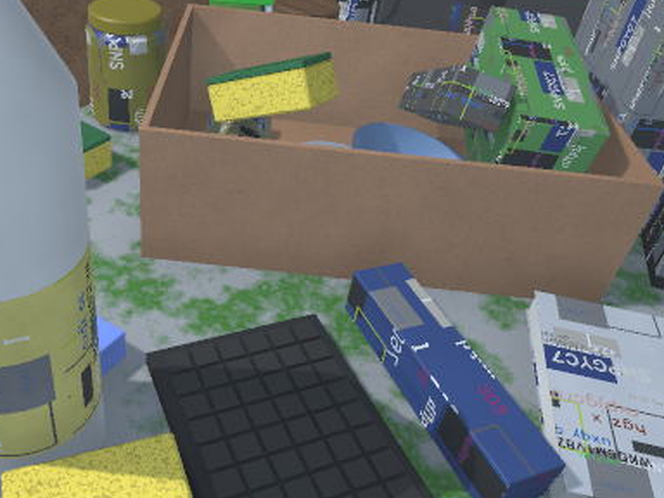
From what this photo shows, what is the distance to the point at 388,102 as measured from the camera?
74.2 centimetres

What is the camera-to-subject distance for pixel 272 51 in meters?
0.698

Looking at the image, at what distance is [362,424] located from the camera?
432 mm

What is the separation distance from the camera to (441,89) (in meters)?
0.552

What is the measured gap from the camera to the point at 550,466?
404 millimetres

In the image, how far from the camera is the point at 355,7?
81.3 cm

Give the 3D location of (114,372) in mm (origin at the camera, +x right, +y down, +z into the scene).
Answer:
(-148, 85, 447)

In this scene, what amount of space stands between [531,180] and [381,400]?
19.2 centimetres

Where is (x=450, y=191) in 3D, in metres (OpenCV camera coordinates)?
(0.086, -0.043, 0.510)

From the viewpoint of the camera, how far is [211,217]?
0.517 m

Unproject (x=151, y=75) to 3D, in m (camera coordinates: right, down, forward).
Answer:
(-0.181, -0.175, 0.656)

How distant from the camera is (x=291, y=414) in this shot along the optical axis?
1.399ft

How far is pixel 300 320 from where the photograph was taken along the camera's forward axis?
0.496m

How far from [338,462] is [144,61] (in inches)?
17.01
